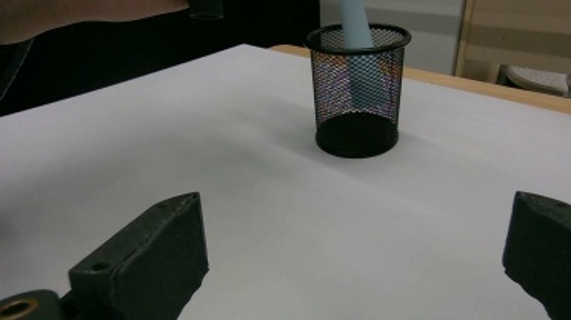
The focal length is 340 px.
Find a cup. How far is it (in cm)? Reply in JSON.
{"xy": [356, 73], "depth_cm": 26.2}
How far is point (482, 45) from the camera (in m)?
1.351
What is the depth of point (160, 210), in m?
0.078
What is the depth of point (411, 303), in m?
0.187
